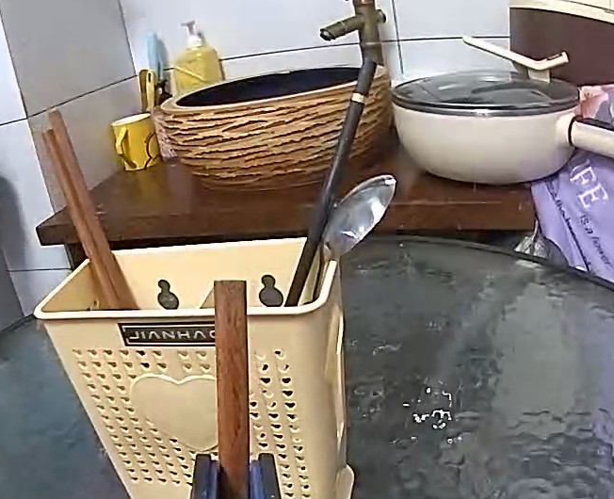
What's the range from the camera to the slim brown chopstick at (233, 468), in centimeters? ~11.7 cm
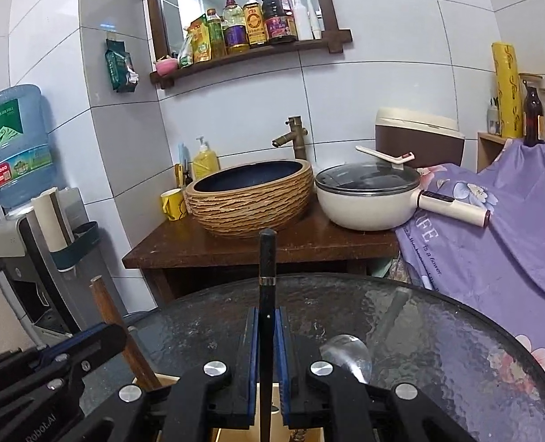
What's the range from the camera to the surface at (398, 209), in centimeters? ~59.1 cm
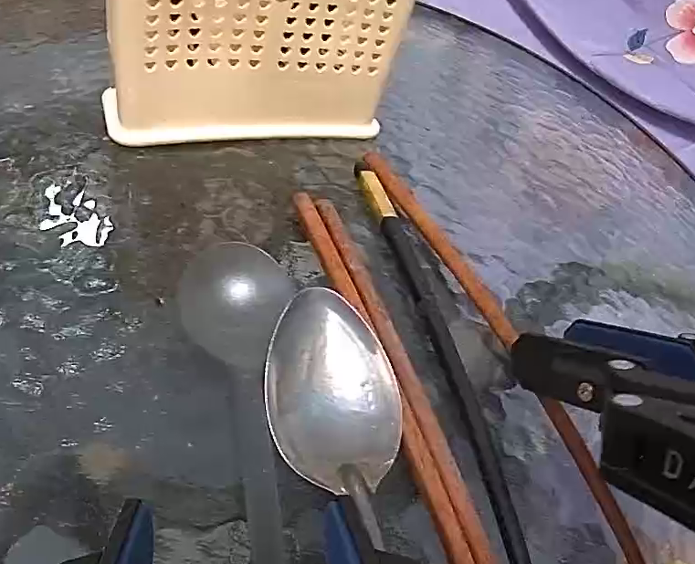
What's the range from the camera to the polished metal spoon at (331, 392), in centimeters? ~13.9 cm
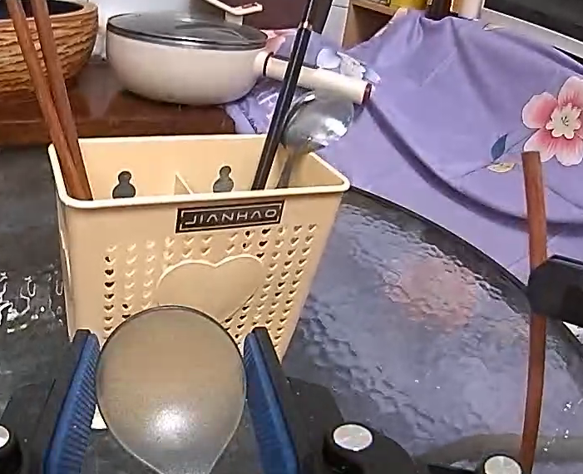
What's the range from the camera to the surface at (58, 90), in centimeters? ~22.2 cm
